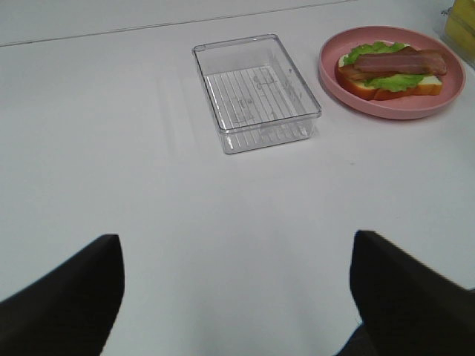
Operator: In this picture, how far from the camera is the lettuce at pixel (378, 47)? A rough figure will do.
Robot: 58 centimeters or so.
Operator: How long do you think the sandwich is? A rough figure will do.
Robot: Roughly 16 centimeters.
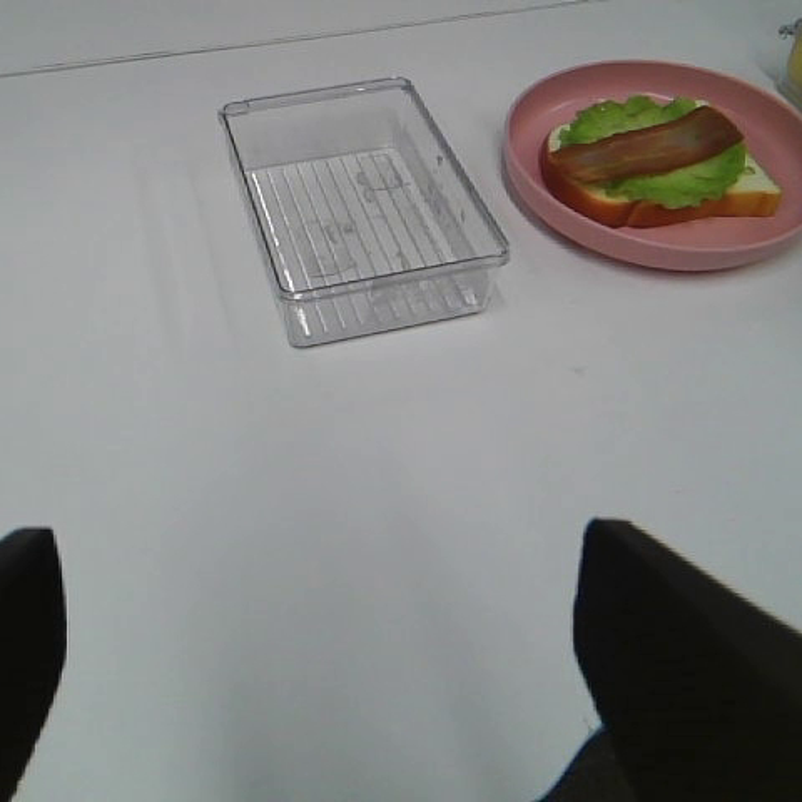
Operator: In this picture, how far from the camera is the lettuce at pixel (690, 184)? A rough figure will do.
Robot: 53 centimeters or so.
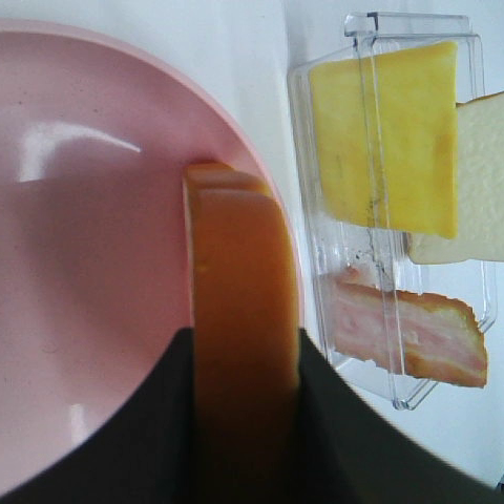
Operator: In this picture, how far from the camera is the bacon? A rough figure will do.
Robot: 24 centimeters or so.
